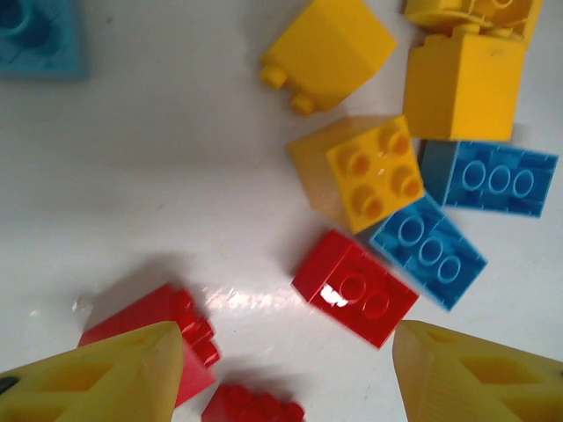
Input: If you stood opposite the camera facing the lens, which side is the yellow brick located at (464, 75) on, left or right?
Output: left
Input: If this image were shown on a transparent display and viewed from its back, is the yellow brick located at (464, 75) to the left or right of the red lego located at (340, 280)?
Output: left
